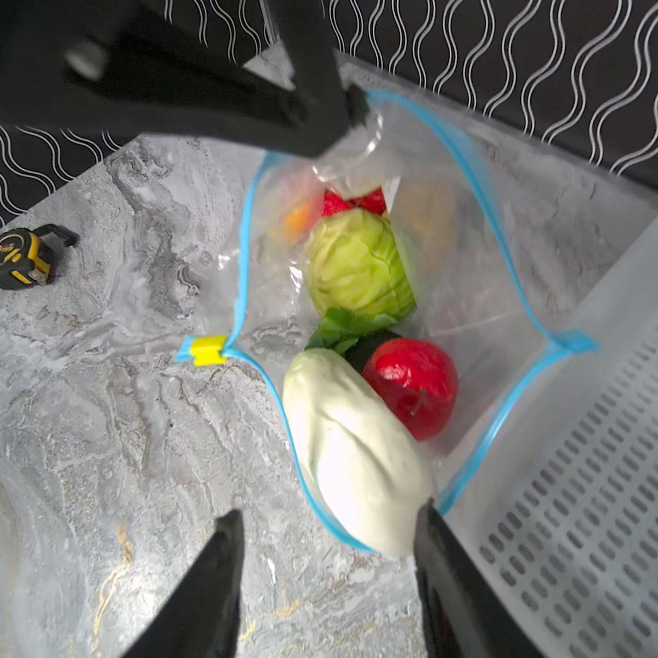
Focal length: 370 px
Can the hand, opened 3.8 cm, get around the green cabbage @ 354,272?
nope

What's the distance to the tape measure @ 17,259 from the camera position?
The camera is 39.5 cm from the tape measure @ 17,259.

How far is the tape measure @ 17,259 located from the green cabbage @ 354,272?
Best guess: 37.8 cm.

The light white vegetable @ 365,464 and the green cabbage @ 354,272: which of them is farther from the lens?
The green cabbage, by depth.

